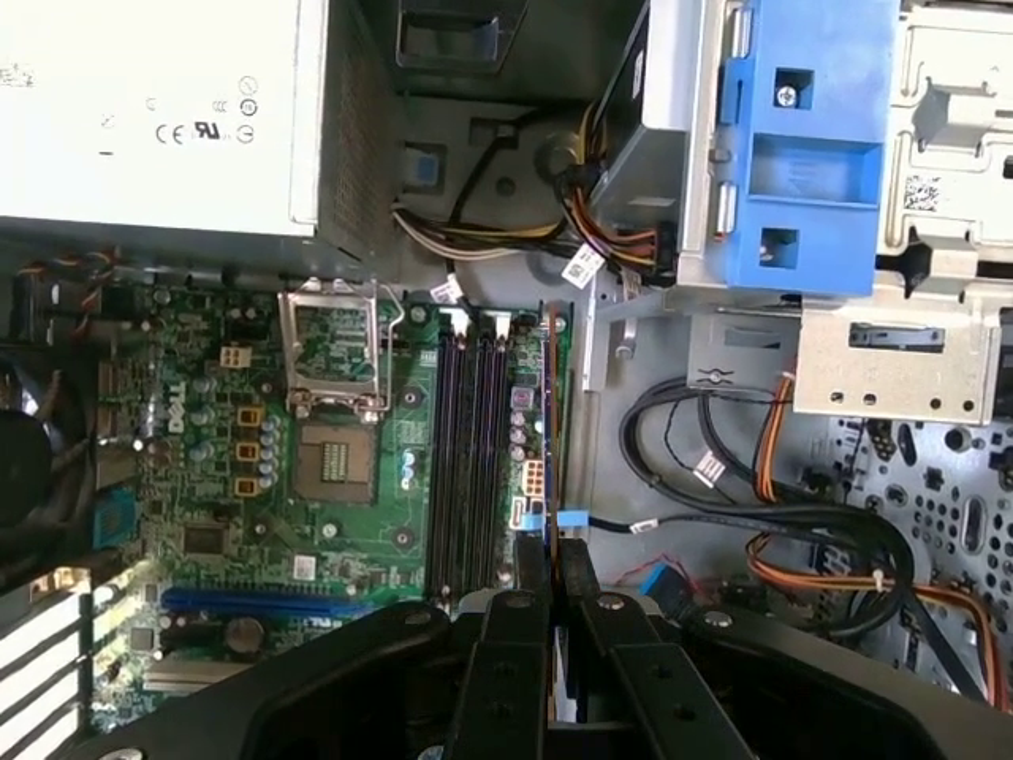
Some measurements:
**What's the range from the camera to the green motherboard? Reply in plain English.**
Roughly 33.1 cm from the viewpoint.

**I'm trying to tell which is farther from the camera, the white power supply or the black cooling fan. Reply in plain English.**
The black cooling fan is farther.

